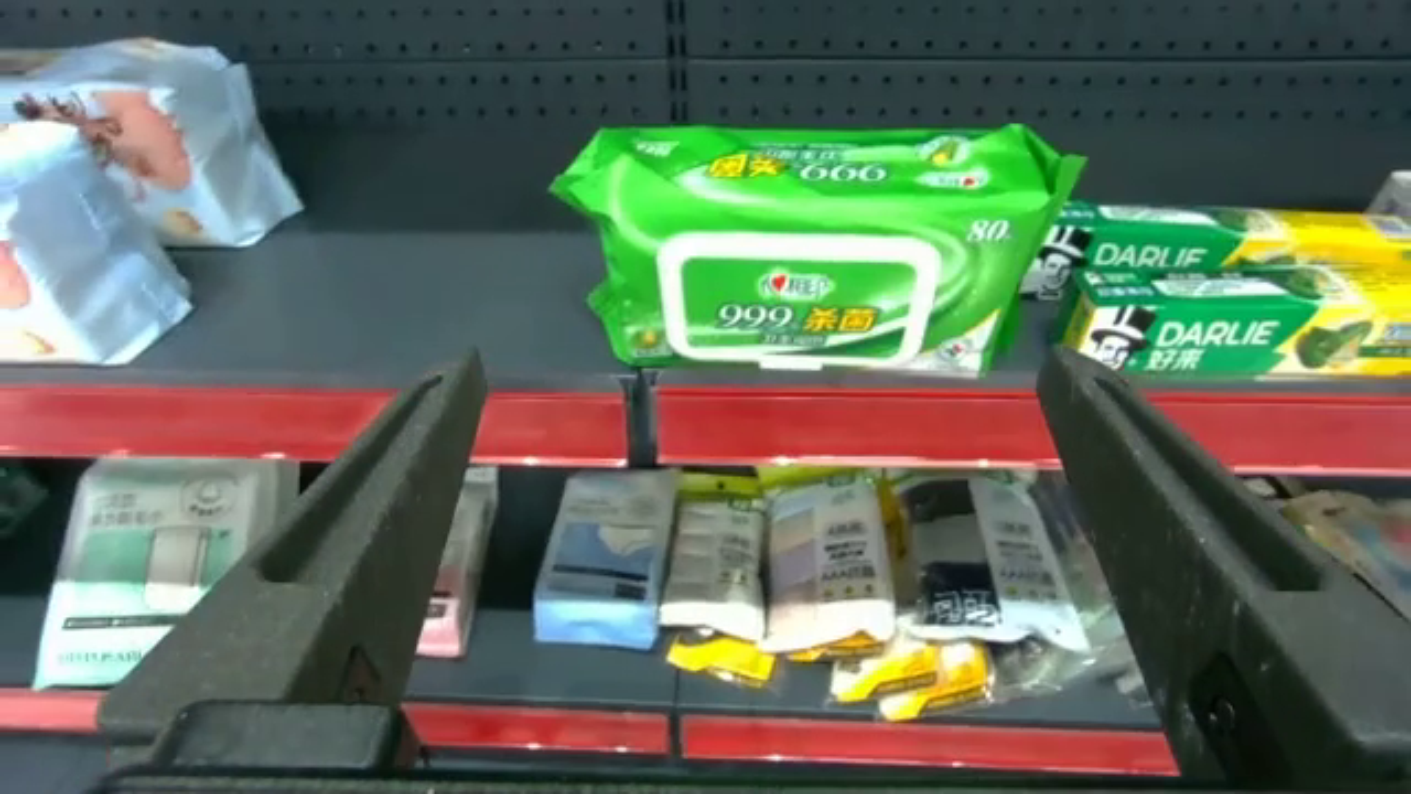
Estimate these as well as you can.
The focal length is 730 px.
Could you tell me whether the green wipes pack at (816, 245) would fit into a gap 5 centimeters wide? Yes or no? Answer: no
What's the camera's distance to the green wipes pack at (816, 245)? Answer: Around 0.308 meters.
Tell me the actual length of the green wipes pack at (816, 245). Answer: My estimate is 0.187 meters.
